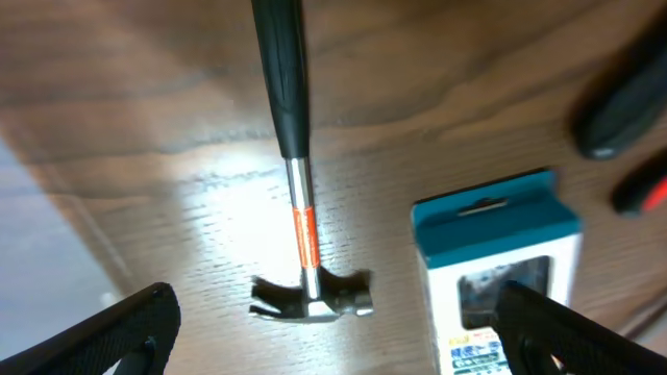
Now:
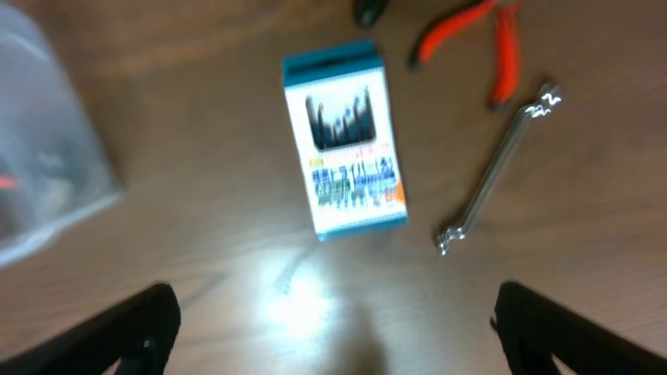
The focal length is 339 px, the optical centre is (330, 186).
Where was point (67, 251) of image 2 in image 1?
out of view
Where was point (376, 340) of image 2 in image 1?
out of view
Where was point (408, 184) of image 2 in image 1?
hidden
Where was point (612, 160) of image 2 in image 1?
out of view
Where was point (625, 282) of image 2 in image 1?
out of view
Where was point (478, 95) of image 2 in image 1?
out of view
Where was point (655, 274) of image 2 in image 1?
out of view
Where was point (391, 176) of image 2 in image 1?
hidden
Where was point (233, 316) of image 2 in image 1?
out of view
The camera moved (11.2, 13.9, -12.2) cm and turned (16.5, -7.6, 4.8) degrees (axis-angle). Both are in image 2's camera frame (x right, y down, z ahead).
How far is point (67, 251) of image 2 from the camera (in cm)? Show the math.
Match in image 1: out of view, so can't triangulate
Depth ≈ 30.5 cm
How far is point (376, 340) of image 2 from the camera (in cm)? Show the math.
Match in image 1: out of view, so can't triangulate
Depth ≈ 32.3 cm
